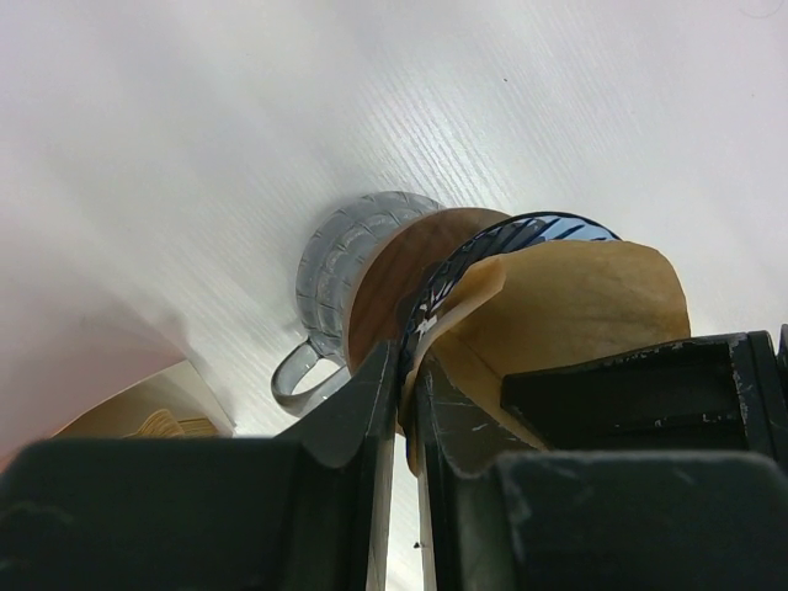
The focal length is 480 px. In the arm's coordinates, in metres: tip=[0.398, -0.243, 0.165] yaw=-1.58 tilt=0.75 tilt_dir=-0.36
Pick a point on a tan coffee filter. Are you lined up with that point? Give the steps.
Tan coffee filter: pixel (562, 302)
Going straight down, the gripper lands at: (377, 333)
Gap right in the picture ≈ 0.057 m
Gap up in the picture ≈ 0.014 m
Picture right, in the arm's axes = (cos(yaw), sin(yaw)) = (cos(-1.58), sin(-1.58)) = (-0.009, -1.000)
Picture up, in the arm's axes = (-sin(yaw), cos(yaw)) = (1.000, -0.009)
Move = gap right × picture right + gap up × picture up = 0.057 × (-0.009, -1.000) + 0.014 × (1.000, -0.009) = (0.013, -0.057) m
New position = tip + move = (0.398, -0.243) + (0.013, -0.057) = (0.411, -0.300) m
Length of the move = √(0.013² + (-0.057)²) = 0.058 m
Lined up (within 0.02 m)? 0.058 ≥ 0.02, so no
